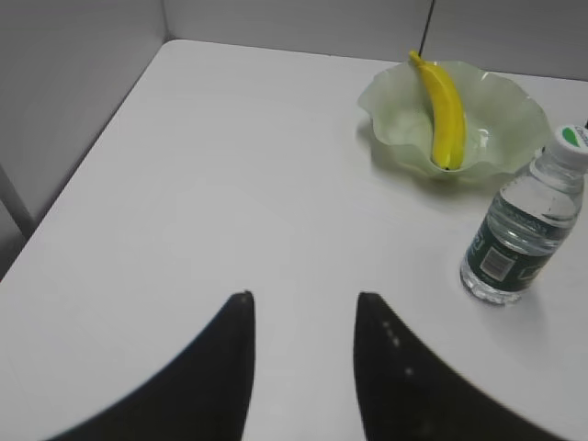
Q: From where this photo was taken, how far away is the bottle located at [525, 231]? (in centimetres) Number only.
A: 33.8
Q: The bottle located at [525, 231]: left or right of the hand?
A: right
